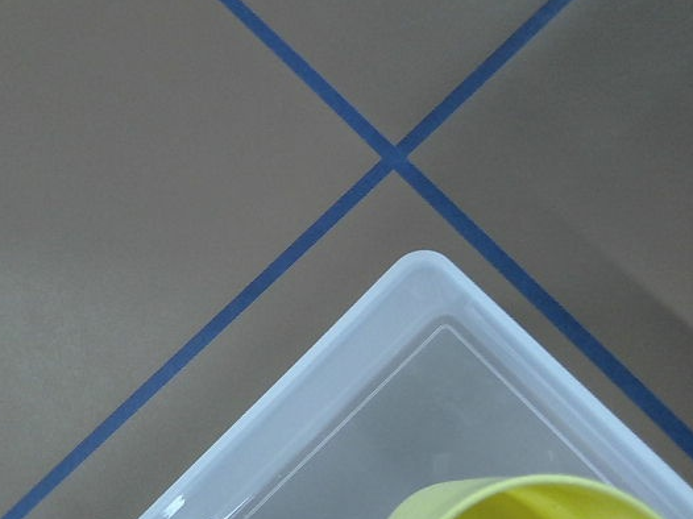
Which one's further back, pixel [648, 87] or pixel [45, 291]?
pixel [45, 291]

Which one's further back, pixel [502, 148] or pixel [596, 406]?
pixel [502, 148]

How much distance lies between pixel [45, 291] and pixel [596, 406], point to point?
34.6 centimetres

Could you estimate how far pixel [617, 8] is from the camera?
35.4 centimetres

Find the real distance, not the image one, between pixel [510, 447] and pixel [617, 8].
25.1 centimetres

Please determine how far apart pixel [648, 87] and pixel [502, 148] are.
8.3 centimetres

